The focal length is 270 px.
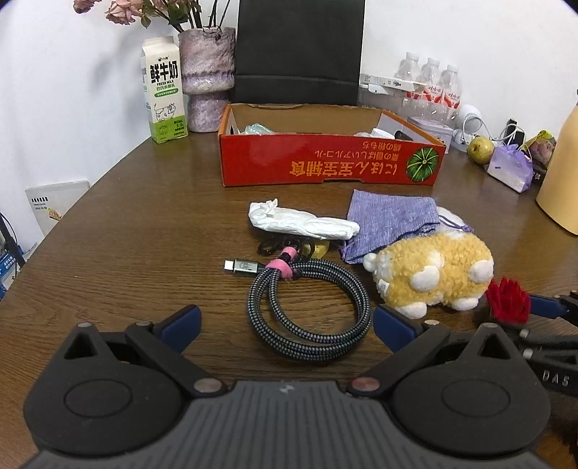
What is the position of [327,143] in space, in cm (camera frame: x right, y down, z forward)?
(5.0, -12.0, 31.6)

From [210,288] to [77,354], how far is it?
0.474 ft

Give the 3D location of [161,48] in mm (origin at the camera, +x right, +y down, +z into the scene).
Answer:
(-253, -386, 393)

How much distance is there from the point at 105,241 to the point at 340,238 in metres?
0.25

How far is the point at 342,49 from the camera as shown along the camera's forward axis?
43.0 cm

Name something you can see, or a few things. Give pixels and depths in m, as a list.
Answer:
- black paper bag (299, 51): 0.440 m
- milk carton (164, 94): 0.446 m
- purple cloth pouch (390, 220): 0.244 m
- open red cardboard box (325, 163): 0.336 m
- white crumpled wrapper (299, 220): 0.239 m
- yellow-and-white plush toy (434, 273): 0.163 m

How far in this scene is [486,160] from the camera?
1.584 feet

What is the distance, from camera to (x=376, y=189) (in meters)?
0.35

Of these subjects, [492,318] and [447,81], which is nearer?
[492,318]

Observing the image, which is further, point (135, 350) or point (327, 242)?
point (327, 242)

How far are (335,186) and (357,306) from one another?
20.3 centimetres

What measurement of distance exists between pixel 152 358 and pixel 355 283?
0.16 m

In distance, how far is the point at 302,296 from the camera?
207mm

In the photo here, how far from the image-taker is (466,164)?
49.7cm

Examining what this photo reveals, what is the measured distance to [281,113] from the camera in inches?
19.37

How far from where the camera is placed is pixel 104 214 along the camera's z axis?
291 mm

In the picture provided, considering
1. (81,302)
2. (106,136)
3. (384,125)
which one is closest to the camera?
(81,302)

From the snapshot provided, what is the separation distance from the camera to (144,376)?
5.6 centimetres
